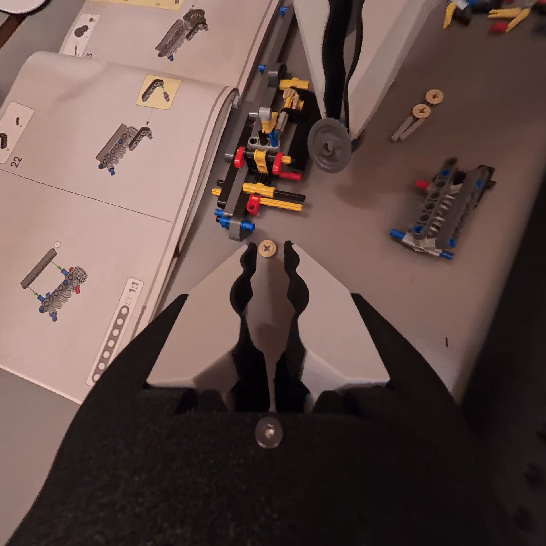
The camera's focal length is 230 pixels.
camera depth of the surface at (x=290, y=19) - 8in
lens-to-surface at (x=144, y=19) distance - 9in
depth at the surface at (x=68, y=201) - 7in
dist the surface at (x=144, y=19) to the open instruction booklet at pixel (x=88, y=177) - 7in
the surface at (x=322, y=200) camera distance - 7in
